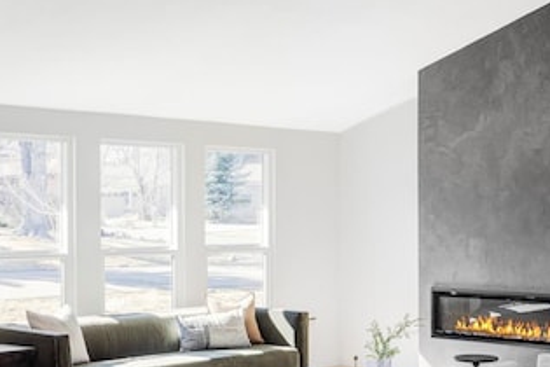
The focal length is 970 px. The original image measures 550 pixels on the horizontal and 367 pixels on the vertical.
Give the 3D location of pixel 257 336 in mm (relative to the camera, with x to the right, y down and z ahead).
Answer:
(-138, 1204, 7570)

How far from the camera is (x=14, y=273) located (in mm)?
6945

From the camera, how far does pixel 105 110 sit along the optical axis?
7.40 metres

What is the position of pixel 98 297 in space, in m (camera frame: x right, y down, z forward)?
(-1.34, 0.87, 7.33)

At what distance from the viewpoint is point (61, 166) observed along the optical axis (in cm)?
725

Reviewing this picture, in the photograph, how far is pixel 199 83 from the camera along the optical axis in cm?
726

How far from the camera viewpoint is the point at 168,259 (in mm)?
7925

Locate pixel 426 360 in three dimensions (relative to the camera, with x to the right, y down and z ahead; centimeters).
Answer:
(124, 144, 781)

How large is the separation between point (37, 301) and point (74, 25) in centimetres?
224

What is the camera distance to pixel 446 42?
7.45 metres

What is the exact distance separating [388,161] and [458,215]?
1.36 m

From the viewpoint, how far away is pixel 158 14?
5.96 m

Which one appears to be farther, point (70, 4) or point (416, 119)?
point (416, 119)

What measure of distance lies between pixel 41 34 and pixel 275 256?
352cm

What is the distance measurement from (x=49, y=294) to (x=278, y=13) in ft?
8.80

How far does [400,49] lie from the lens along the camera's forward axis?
24.3ft

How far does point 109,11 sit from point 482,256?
136 inches

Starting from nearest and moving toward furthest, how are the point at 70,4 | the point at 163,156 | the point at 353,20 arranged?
the point at 70,4 < the point at 353,20 < the point at 163,156

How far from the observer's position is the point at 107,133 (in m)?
7.45

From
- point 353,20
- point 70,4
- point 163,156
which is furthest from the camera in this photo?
point 163,156

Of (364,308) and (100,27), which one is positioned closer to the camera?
(100,27)

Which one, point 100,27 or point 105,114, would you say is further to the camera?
point 105,114

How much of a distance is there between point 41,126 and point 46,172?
35 cm
